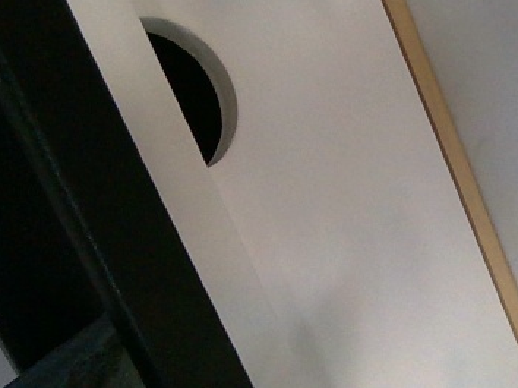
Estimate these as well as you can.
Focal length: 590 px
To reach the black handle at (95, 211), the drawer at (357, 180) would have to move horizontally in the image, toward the left.
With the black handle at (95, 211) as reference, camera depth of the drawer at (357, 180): farther.
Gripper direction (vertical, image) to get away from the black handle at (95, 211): down.
